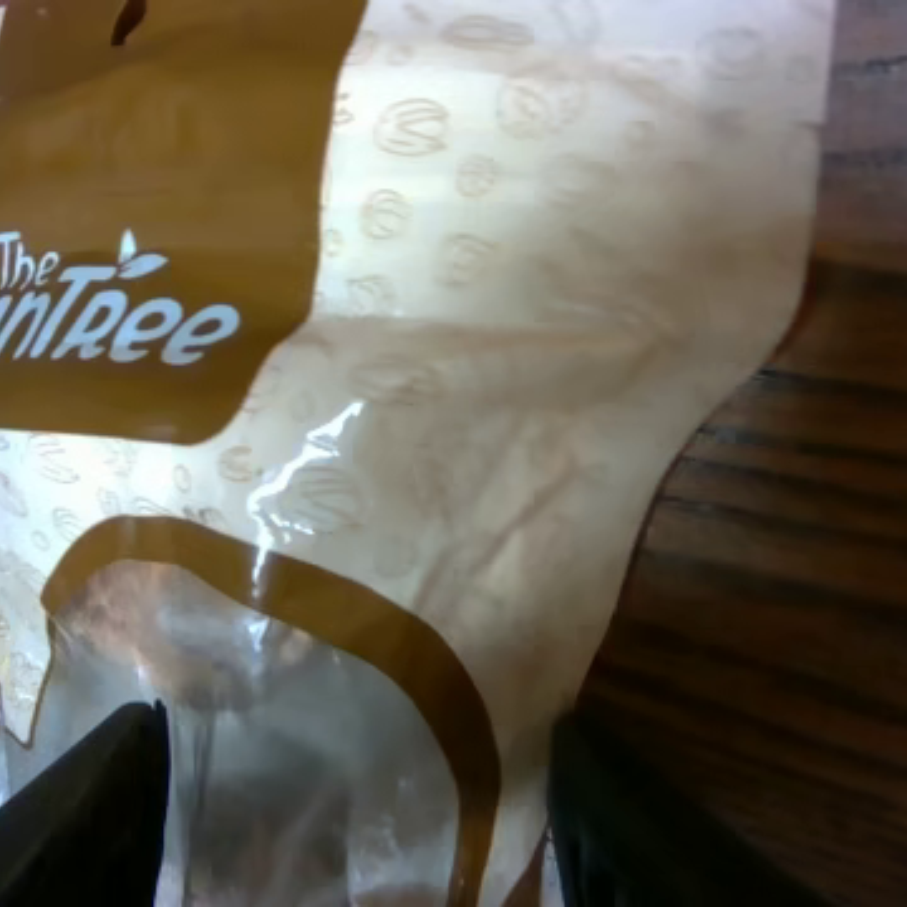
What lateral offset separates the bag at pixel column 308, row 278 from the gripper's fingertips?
left: 0.006 metres
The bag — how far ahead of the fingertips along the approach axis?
roughly 0.010 metres
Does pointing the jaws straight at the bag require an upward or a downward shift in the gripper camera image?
up
